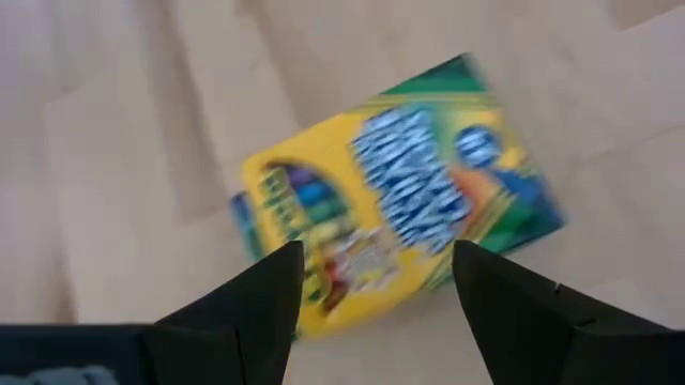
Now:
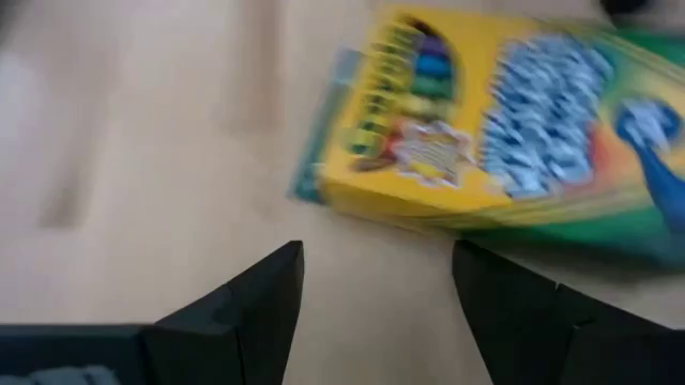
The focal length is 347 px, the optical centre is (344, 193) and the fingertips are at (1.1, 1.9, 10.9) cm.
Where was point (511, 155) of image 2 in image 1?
[419, 224]
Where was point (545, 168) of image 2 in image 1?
[447, 217]
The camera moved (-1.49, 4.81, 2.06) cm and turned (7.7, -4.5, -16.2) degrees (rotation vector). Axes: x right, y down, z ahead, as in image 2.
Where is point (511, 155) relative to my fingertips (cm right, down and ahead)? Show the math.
Same point in image 1: (419, 224)
Lens distortion: small
With the camera's turn undone = (419, 224) rotated by (-7.7, 4.5, 16.2) degrees = (431, 297)
Shift in y = 297 − 155 = 142 px
Pixels from centre = 297 − 193 = 104 px
Depth = (focal length × move down − pixels from centre × move ahead) / shift = (347 × 4.81 − 104 × 2.06) / 142 = (1669.07 − 214.24) / 142 = 1454.83 / 142 = 10.2 cm
Right of the camera = (x − centre x) × depth / focal length = (511 − 344) × 10.2 / 347 = 4.9 cm
Down from the camera = (y − centre y) × depth / focal length = (155 − 193) × 10.2 / 347 = -1.1 cm
From the fingertips = (right, down, depth) − fingertips = (4.9, -1.1, 10.2) − (1.1, 1.9, 10.9) = (3.8, -3.0, -0.7) cm
Is that point where the fingertips would close? no
